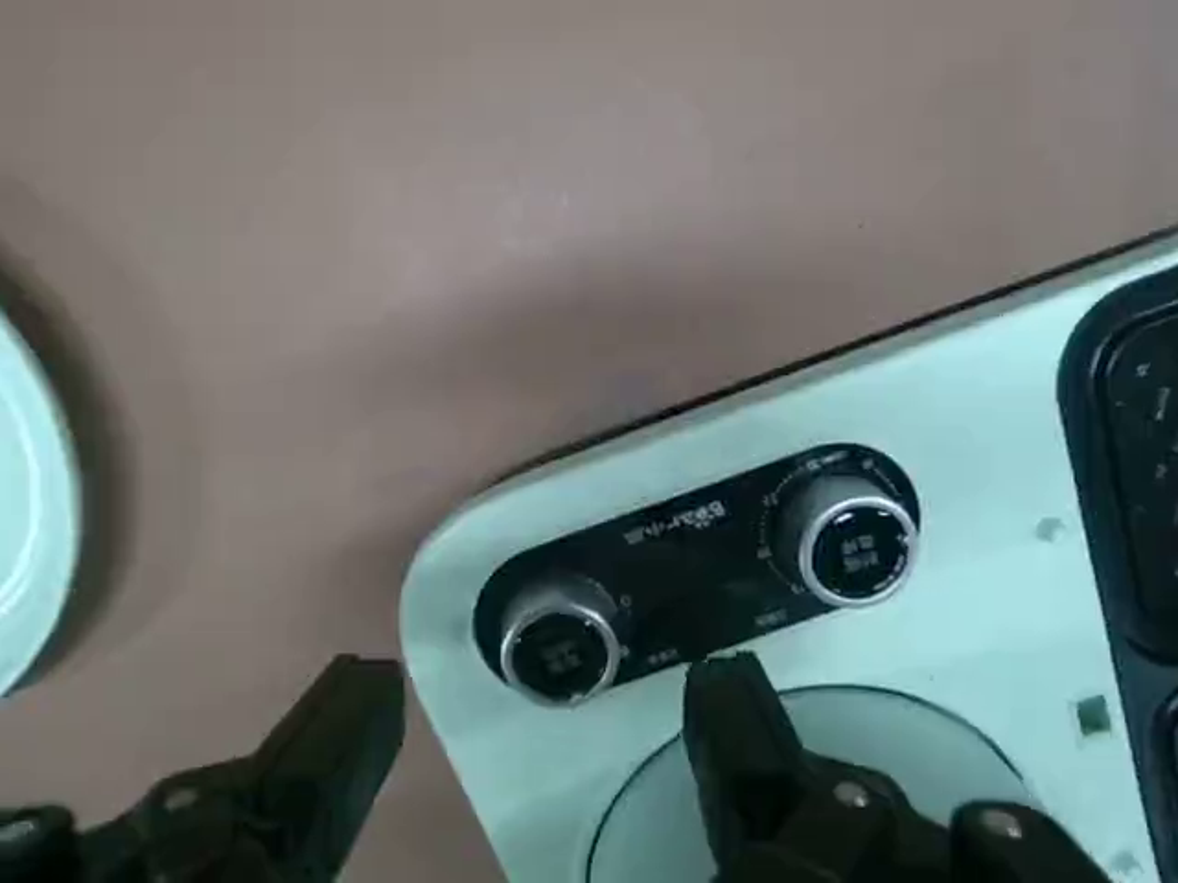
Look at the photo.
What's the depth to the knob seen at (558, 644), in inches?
7.6 in

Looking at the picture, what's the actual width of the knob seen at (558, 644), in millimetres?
32 mm

